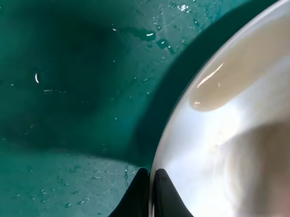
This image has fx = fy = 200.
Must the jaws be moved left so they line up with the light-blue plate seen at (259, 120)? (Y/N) N
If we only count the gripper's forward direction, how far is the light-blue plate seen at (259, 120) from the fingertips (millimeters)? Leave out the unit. 23
